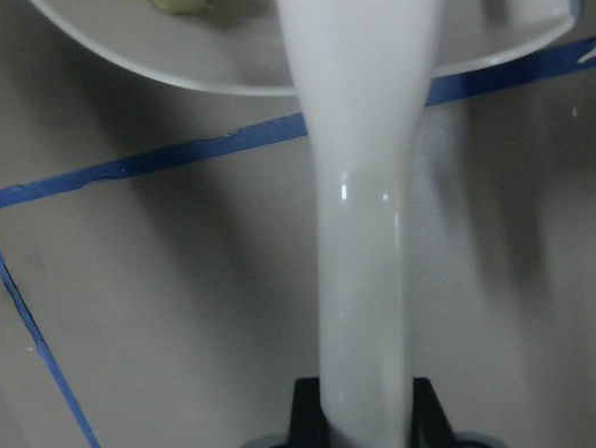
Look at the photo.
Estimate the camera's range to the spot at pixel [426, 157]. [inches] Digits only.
8.2
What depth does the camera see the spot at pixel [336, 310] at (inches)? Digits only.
4.7
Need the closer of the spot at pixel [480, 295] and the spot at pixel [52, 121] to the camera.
spot at pixel [480, 295]
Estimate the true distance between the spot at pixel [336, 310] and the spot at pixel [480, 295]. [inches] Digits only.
4.8
